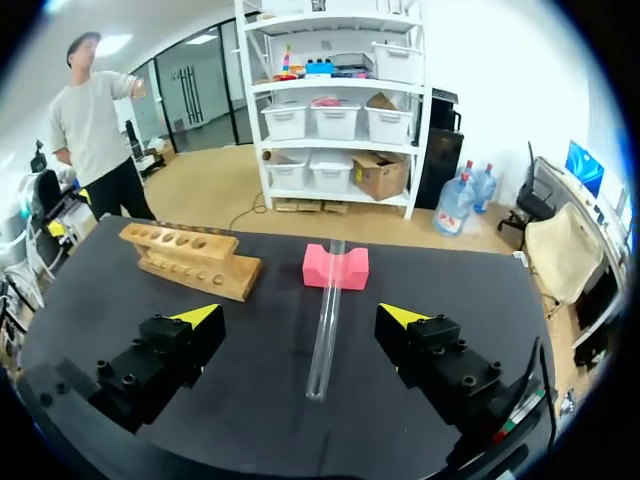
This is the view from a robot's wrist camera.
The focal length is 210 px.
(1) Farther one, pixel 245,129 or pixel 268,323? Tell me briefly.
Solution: Pixel 245,129 is the more distant one.
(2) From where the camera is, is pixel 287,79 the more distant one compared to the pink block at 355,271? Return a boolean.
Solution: true
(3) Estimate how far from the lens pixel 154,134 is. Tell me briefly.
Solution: Roughly 3.27 m from the viewpoint.
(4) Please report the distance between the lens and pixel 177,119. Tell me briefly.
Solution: Close to 3.03 m.
